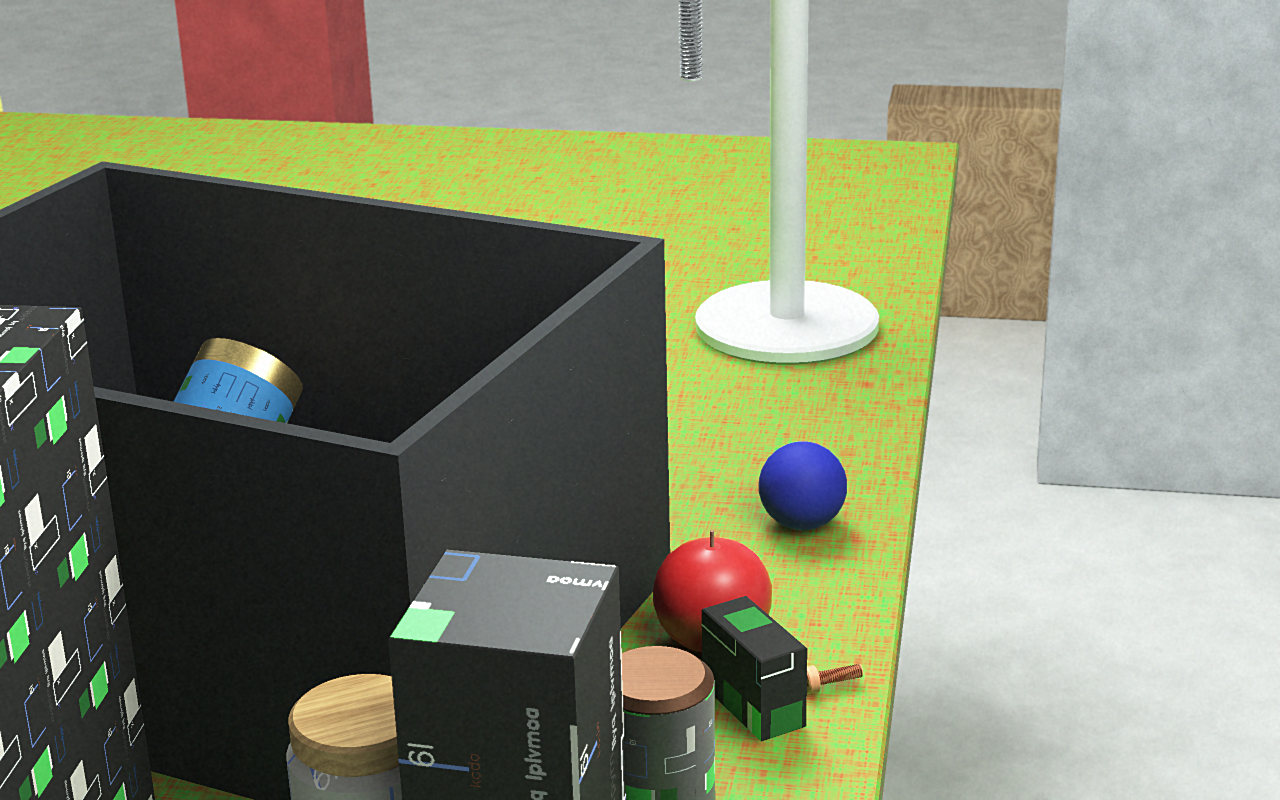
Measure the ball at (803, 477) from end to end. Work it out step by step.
Real size ≈ 5.6 cm
Endpoints: (803, 441), (803, 529)
Apparent size = 529 − 441 = 88 px
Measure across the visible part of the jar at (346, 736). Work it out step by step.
Real size ≈ 4.5 cm
Endpoints: (290, 736), (396, 736)
Apparent size = 396 − 290 = 106 px
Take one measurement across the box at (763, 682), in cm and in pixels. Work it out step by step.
Real size ≈ 7.9 cm
Endpoints: (736, 599), (781, 734)
Apparent size = √((781 − 736)² + (734 − 599)²) = 142 px
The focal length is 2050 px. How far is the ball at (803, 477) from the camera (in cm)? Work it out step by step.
Depth = focal length × real size ÷ apparent size = 2050 × 5.6 ÷ 88 = 130.5 cm
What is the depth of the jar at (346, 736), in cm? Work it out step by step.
Depth = focal length × real size ÷ apparent size = 2050 × 4.5 ÷ 106 = 87.0 cm
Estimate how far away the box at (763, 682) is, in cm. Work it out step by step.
Depth = focal length × real size ÷ apparent size = 2050 × 7.9 ÷ 142 = 114.0 cm
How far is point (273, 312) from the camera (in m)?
1.312
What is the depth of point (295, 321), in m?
1.307
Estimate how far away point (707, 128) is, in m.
4.380
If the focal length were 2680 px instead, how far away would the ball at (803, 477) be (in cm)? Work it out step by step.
Depth = focal length × real size ÷ apparent size = 2680 × 5.6 ÷ 88 = 170.5 cm
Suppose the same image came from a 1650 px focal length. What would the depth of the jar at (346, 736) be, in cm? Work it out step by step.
Depth = focal length × real size ÷ apparent size = 1650 × 4.5 ÷ 106 = 70.0 cm
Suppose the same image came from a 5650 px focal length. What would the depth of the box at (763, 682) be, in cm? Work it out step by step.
Depth = focal length × real size ÷ apparent size = 5650 × 7.9 ÷ 142 = 314.3 cm
